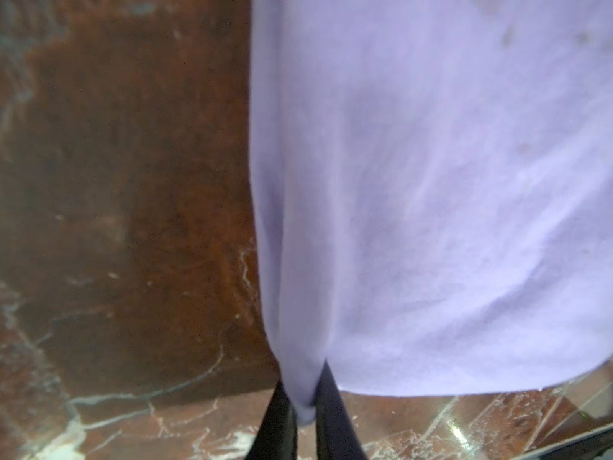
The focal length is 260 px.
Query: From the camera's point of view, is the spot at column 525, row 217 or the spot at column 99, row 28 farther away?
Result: I'd go with the spot at column 525, row 217.
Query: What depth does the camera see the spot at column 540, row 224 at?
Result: That's 7.0 centimeters.
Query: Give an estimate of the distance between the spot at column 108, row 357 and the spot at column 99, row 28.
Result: Around 7.4 centimeters.
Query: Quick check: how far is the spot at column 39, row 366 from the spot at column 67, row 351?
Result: That's roughly 0.8 centimeters.
